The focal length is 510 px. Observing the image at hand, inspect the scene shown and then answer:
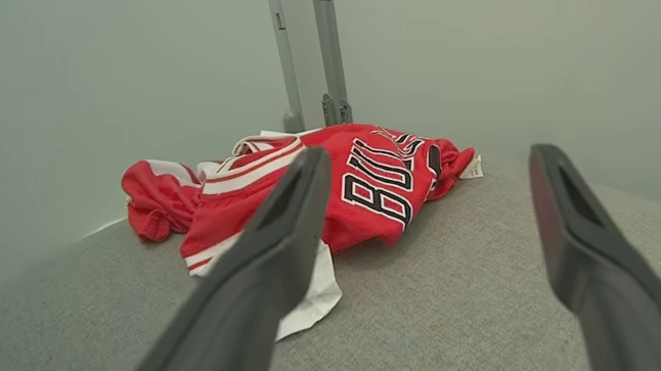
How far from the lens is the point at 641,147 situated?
60.5 cm

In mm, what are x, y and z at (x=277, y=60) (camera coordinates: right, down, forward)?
(-92, -227, 916)

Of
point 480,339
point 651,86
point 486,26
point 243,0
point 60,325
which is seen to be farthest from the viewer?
point 243,0

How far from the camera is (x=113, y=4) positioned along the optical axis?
73.6cm

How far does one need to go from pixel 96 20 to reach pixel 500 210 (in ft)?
2.036

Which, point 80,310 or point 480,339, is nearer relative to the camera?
point 480,339

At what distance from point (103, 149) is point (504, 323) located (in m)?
0.664

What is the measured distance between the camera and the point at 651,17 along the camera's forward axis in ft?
1.724

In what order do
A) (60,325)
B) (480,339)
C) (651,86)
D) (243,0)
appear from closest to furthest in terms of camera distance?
(480,339) < (60,325) < (651,86) < (243,0)

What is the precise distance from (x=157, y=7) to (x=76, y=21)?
11.0cm

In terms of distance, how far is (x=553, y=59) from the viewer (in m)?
0.643

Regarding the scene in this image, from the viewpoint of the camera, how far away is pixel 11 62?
2.264 ft

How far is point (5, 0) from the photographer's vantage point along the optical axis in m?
0.664

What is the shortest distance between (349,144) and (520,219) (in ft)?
0.491

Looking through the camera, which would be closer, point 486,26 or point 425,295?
point 425,295

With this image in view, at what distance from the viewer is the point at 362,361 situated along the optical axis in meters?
0.303

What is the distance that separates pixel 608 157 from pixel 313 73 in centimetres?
58.8

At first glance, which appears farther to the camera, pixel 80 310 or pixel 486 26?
pixel 486 26

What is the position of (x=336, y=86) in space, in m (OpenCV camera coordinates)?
(0.015, -0.203, 1.023)

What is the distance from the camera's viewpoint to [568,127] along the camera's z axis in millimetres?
671

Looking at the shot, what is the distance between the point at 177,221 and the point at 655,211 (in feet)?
1.325

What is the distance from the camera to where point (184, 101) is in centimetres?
83.6

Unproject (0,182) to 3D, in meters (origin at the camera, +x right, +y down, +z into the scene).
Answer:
(-0.427, -0.007, 0.728)
